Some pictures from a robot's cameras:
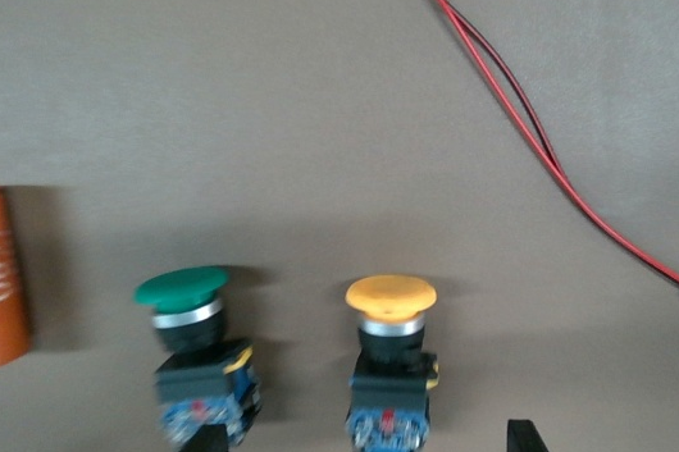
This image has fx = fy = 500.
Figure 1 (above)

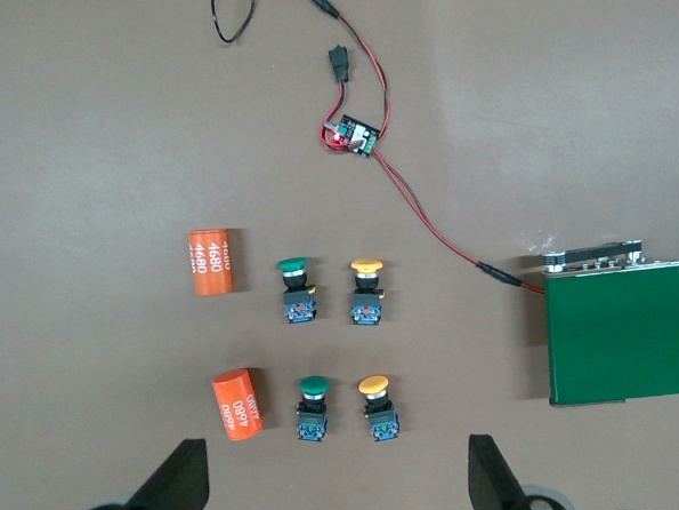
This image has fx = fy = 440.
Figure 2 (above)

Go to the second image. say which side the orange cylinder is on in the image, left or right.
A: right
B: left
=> B
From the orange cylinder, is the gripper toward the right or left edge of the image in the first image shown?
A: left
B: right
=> B
